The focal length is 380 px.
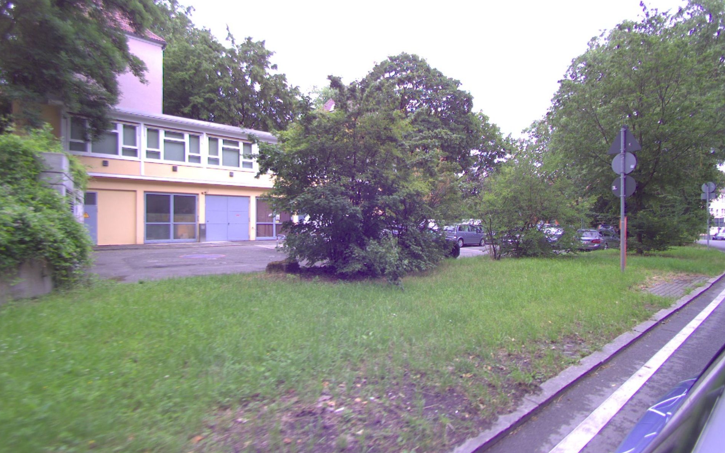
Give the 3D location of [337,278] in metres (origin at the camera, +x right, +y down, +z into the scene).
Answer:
(-0.63, 1.29, 9.60)

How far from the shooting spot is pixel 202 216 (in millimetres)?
25472

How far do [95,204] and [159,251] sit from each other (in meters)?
5.97

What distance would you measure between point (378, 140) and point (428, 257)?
3483 millimetres

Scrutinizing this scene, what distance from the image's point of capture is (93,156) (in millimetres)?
21014

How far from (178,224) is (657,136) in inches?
1041

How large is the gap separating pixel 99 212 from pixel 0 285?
59.1ft

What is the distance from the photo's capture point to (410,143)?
1127cm

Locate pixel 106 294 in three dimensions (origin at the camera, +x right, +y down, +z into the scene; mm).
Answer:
(-4848, 1242, 7100)

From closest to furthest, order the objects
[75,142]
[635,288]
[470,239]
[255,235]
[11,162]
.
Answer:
[635,288], [11,162], [75,142], [470,239], [255,235]

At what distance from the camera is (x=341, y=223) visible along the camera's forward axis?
30.5 ft

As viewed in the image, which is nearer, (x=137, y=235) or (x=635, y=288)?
(x=635, y=288)

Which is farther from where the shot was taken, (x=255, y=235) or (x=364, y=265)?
(x=255, y=235)

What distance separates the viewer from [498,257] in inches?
543

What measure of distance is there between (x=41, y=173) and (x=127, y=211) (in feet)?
51.3

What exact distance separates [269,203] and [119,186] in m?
16.4

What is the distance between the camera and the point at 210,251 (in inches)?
773

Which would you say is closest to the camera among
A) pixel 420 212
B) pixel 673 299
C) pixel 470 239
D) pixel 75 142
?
pixel 673 299

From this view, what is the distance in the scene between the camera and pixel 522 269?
33.9ft

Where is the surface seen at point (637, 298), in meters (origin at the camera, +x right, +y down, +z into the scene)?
(5.14, 1.29, 7.15)

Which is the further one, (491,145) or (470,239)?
(491,145)

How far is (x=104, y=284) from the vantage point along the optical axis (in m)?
8.54

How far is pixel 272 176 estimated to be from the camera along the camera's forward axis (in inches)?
447
